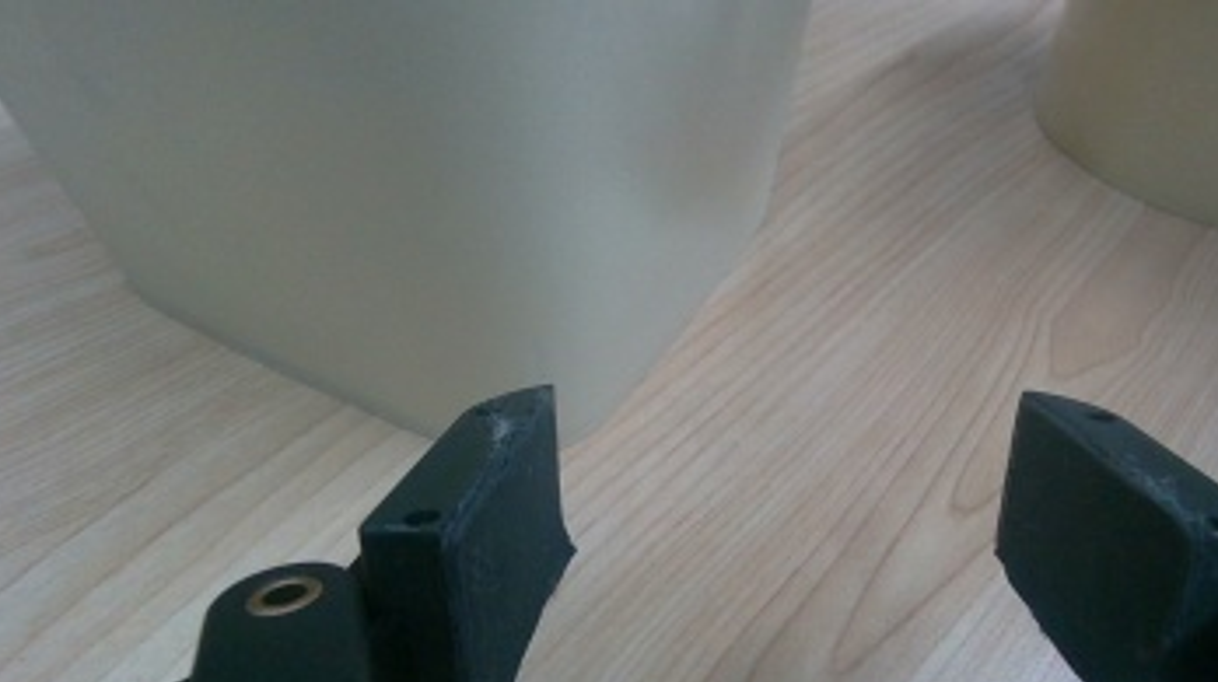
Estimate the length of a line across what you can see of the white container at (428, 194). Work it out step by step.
Actual size ≈ 15.9 cm
Edge pixels: (89, 220), (757, 220)
Size in the image = 757 - 89 = 668 px
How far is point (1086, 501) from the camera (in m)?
0.09
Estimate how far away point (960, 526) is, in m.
0.17
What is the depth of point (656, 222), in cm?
15.5
